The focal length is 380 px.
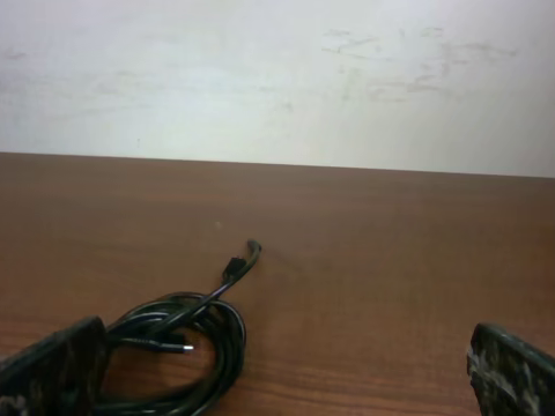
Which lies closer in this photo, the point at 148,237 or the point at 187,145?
the point at 148,237

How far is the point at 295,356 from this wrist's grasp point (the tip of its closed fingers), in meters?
0.22

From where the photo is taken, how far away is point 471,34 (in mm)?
500

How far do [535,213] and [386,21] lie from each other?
329 millimetres

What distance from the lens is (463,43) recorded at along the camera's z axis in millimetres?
507

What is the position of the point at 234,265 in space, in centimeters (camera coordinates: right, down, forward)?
(-4.6, 6.1, 40.1)

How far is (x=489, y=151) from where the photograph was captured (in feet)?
1.87

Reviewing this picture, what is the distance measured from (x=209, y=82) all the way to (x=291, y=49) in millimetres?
139

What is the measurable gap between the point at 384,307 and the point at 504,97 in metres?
0.39

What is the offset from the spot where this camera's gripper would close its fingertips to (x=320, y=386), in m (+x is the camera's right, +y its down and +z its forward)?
(0.029, 0.099, 0.183)

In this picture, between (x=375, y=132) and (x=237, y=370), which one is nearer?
(x=237, y=370)

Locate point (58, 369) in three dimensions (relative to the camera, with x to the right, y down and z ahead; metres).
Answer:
(-0.044, 0.032, 0.077)

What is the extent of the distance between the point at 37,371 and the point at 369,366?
26.7 cm

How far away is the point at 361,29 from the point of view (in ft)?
1.71

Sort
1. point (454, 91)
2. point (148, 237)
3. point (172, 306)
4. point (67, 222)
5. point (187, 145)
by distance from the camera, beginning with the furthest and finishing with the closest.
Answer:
1. point (187, 145)
2. point (454, 91)
3. point (67, 222)
4. point (148, 237)
5. point (172, 306)

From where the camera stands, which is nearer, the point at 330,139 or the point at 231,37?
the point at 231,37

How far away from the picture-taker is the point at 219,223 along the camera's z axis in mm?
484

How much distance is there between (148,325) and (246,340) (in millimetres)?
81

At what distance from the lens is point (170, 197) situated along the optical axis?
547 mm

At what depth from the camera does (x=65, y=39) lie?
59.8cm

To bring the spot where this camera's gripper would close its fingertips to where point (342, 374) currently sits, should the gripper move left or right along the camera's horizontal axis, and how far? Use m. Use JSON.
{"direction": "right", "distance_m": 0.047}

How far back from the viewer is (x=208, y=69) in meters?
0.58

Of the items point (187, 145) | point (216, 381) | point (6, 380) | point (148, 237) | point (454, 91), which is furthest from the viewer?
point (187, 145)

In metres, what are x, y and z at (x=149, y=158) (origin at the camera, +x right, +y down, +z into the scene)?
(-0.227, -0.088, 0.676)

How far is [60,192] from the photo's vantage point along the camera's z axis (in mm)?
571

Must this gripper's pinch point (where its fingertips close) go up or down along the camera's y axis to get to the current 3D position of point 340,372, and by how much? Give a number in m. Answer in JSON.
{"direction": "down", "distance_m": 0.093}

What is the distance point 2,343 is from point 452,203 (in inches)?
20.65
